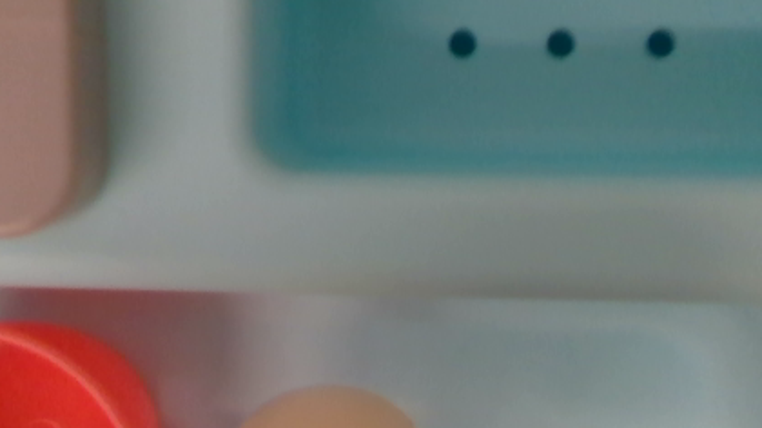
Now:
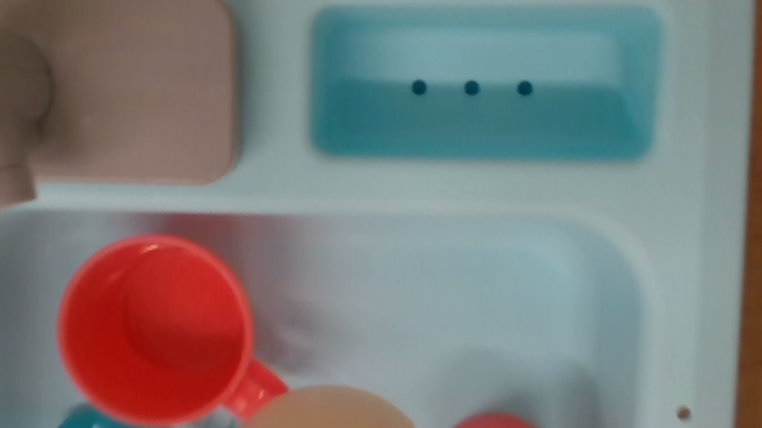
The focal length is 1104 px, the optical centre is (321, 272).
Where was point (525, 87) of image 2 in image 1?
[661, 42]
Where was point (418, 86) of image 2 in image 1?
[461, 39]
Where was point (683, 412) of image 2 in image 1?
out of view
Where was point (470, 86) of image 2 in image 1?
[559, 39]
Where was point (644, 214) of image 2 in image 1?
out of view
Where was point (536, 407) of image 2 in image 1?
out of view
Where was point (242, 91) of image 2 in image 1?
[104, 37]
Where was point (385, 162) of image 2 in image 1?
[403, 184]
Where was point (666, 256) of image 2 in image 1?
out of view
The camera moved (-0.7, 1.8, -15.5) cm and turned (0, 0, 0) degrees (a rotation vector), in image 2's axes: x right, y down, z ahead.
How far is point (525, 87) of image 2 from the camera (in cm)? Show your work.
In image 1: (661, 42)
Lens distortion: small
With the camera's turn undone = (661, 42) rotated by (0, 0, 0) degrees = (661, 42)
Disparity in x = 661 - 525 = 136 px
Pixels from centre = 661 - 321 = 340 px
Depth = (focal length · move right - pixels from centre · move ahead) / disparity = (1104 · (-0.7) - 340 · (-15.5)) / 136 = (-772.8 - (-5270)) / 136 = 4497.2 / 136 = 33.1 cm
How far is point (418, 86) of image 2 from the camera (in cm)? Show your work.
In image 1: (461, 39)
Lens distortion: small
With the camera's turn undone = (461, 39) rotated by (0, 0, 0) degrees = (461, 39)
Disparity in y = 39 - 86 = -47 px
Pixels from centre = 39 - 272 = -233 px
Depth = (focal length · move down - pixels from centre · move ahead) / disparity = (1104 · 1.8 - (-233) · (-15.5)) / (-47) = (1987.2 - 3611.5) / (-47) = -1624.3 / (-47) = 34.6 cm
